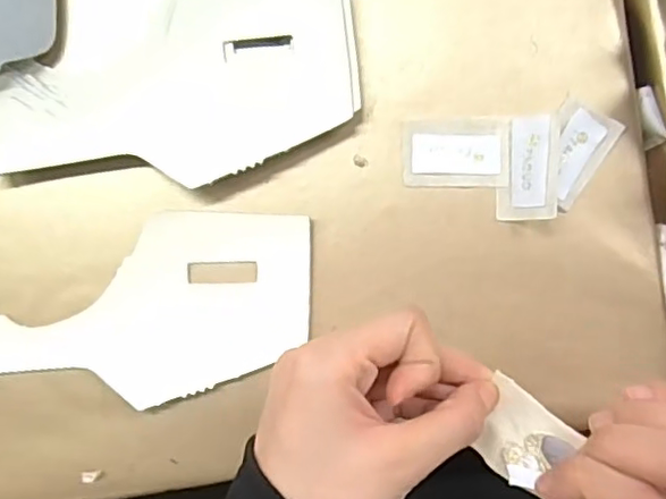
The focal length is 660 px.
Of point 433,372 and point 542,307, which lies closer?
point 433,372

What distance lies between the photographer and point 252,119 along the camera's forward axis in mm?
331

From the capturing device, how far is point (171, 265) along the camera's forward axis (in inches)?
13.55

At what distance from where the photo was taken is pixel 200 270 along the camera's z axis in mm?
344

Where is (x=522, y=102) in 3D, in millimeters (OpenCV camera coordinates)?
(100, -77, 338)

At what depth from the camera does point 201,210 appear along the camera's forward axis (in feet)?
1.134

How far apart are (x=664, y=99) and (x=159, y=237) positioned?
272mm

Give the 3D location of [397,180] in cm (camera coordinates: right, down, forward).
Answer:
(3.5, -3.6, 34.2)

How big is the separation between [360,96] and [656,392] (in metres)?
0.195

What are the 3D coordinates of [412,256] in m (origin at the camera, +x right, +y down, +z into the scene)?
(0.043, 0.004, 0.343)

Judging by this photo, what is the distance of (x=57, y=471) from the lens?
347 mm

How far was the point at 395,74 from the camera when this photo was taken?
0.341m

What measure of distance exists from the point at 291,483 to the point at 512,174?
0.191 metres

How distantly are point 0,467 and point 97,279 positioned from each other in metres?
0.103

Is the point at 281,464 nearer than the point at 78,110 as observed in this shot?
Yes

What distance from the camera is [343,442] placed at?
236mm

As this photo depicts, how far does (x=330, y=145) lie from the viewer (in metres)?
0.341

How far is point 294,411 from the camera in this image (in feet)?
0.781

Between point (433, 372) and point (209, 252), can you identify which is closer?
point (433, 372)

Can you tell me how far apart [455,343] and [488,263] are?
0.147ft

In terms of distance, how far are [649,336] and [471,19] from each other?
19.1 centimetres
